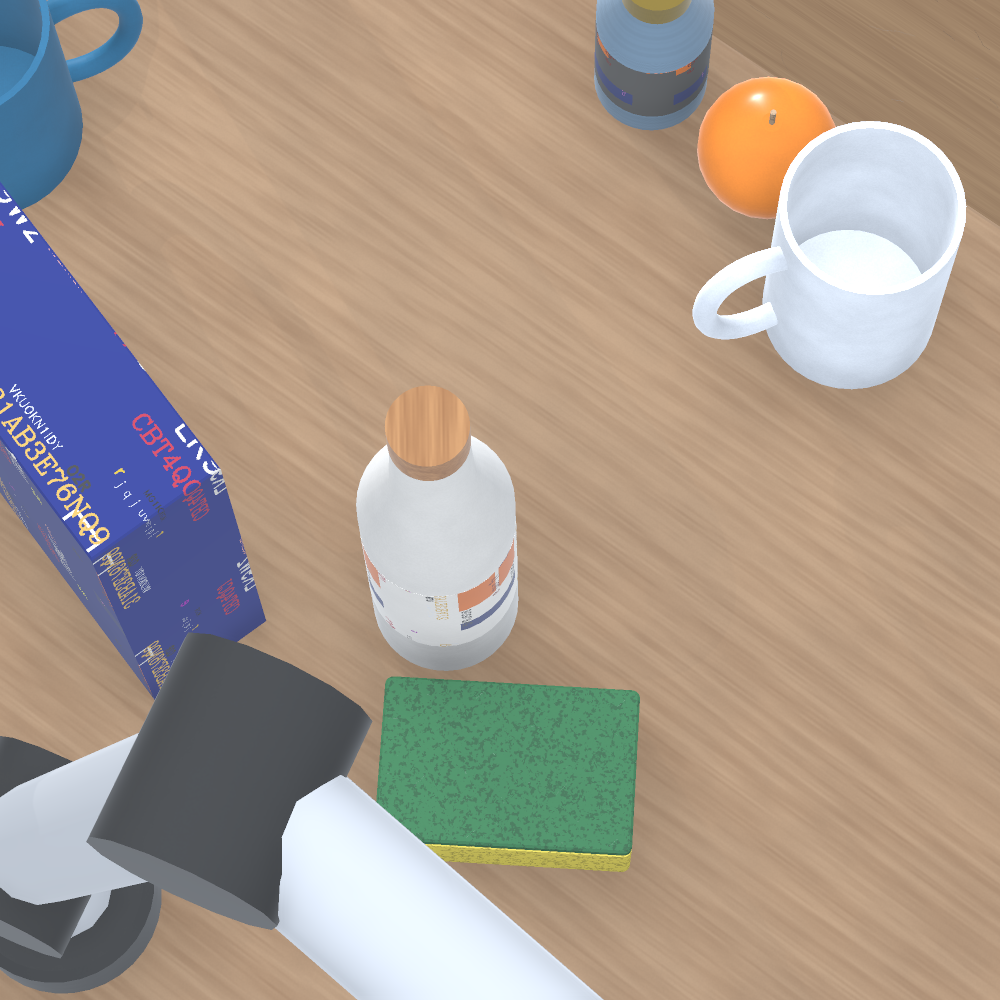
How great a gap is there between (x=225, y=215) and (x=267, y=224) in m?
0.019

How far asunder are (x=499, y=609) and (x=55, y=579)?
19.6cm

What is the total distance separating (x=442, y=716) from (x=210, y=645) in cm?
42.7

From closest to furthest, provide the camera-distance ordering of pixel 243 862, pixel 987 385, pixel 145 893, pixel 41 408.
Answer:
1. pixel 243 862
2. pixel 41 408
3. pixel 145 893
4. pixel 987 385

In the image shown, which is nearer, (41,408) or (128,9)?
(41,408)

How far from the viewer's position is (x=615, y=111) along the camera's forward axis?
58.62 inches

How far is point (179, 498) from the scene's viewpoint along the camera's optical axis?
4.034ft

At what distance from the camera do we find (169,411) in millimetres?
1238

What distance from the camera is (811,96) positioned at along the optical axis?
1.449 meters

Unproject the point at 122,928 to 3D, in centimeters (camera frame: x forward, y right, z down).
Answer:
(136.0, -14.9, 16.9)

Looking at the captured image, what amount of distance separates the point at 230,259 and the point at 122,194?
0.184 feet

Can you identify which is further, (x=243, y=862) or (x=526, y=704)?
(x=526, y=704)

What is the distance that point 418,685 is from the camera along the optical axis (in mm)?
1381

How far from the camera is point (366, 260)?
1479 millimetres

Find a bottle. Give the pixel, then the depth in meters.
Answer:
(439,535), 1.271 meters

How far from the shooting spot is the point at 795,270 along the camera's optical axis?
1.368 metres

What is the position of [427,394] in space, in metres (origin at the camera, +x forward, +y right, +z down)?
(1.216, -0.026, -0.037)

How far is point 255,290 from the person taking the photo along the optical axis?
4.840ft

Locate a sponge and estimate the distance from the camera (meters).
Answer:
(512, 771), 1.371 meters
